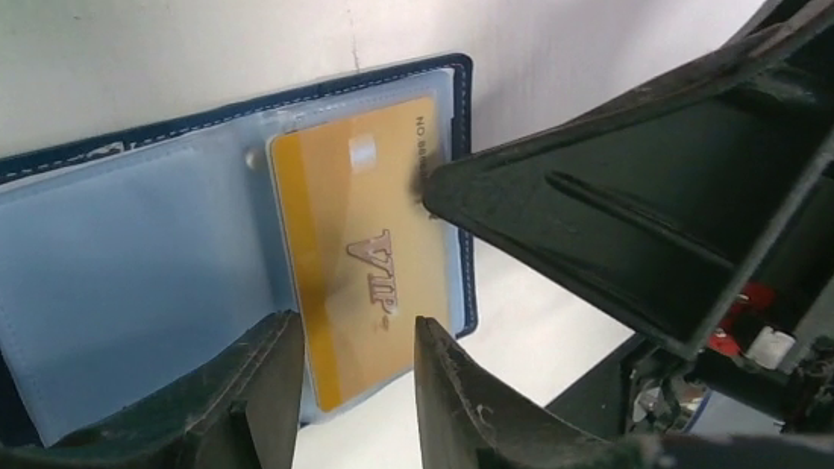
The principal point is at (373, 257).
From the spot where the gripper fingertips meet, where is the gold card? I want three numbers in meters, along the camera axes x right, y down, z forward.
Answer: (0.003, -0.018, 0.033)
